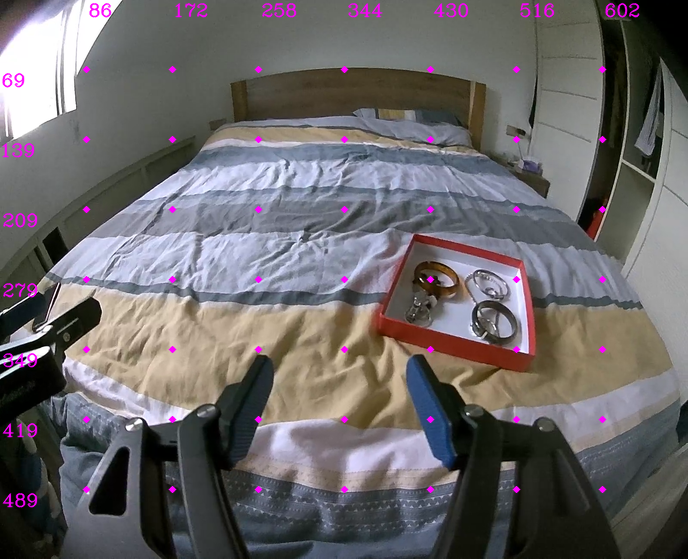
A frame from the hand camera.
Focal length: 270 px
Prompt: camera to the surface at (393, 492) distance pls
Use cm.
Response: 18.0 centimeters.

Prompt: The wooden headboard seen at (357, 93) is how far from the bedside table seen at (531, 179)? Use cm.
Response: 135.2 centimeters.

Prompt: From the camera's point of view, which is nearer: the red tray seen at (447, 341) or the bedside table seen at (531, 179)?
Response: The red tray.

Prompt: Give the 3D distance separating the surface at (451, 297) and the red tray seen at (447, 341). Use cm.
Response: 10.8 centimeters.

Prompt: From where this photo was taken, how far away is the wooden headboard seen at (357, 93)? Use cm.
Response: 144.2 centimeters.

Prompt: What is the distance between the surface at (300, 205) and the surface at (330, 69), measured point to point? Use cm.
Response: 149.9 centimeters.

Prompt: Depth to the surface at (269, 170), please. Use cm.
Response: 86.7 centimeters.

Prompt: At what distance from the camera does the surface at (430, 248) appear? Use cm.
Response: 44.3 centimeters.

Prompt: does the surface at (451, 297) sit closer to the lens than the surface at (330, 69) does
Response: Yes.

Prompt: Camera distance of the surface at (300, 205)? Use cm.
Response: 61.2 centimeters.

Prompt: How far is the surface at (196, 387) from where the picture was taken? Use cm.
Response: 25.3 centimeters.

